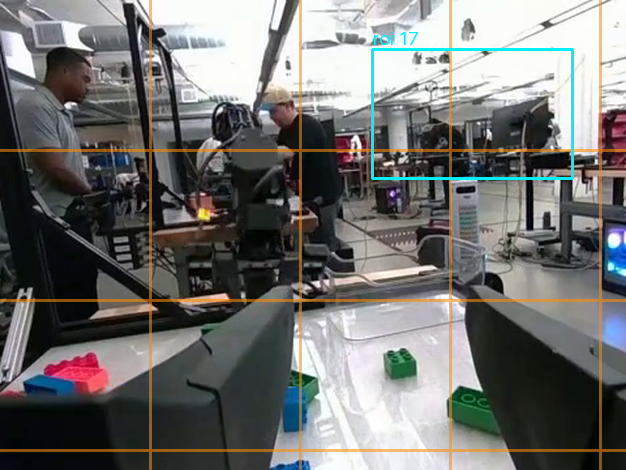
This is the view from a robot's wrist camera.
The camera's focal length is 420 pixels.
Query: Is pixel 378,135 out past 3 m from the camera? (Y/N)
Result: Y
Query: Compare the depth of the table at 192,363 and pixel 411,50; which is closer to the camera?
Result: the table at 192,363
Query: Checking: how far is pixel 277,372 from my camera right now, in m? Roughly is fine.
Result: 0.1 m
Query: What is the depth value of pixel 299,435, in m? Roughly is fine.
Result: 0.4 m
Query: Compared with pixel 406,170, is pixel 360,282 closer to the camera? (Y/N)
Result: Y
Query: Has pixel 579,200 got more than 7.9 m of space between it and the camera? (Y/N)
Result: N
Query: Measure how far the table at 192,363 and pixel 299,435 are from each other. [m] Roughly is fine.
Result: 0.4 m
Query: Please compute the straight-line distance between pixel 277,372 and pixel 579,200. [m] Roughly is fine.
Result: 4.7 m
